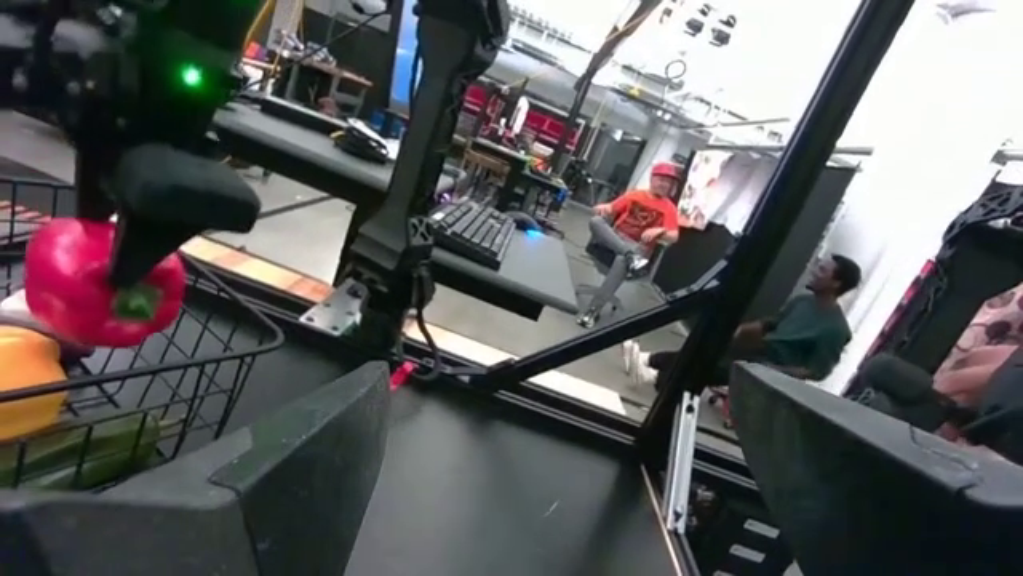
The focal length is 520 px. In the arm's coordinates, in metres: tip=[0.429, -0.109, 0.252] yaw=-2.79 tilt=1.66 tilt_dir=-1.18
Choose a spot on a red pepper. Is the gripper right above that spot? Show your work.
Red pepper: pixel (98, 314)
Spot straight below the gripper: below the picture
Offset right in the picture ≈ -0.228 m
Offset up in the picture ≈ 0.199 m
Picture right, in the arm's axes = (cos(yaw), sin(yaw)) = (cos(-2.79), sin(-2.79)) = (-0.939, -0.344)
Picture up, in the arm's axes = (-sin(yaw), cos(yaw)) = (0.344, -0.939)
Move = offset right · picture right + offset up · picture up = -0.228 · (-0.939, -0.344) + 0.199 · (0.344, -0.939) = (0.283, -0.108) m
Goal = tip + move = (0.429, -0.109) + (0.283, -0.108) = (0.712, -0.217) m
Distance to move = √(0.283² + (-0.108)²) = 0.303 m
Lined up (within 0.02 m)? 0.303 ≥ 0.02, so no
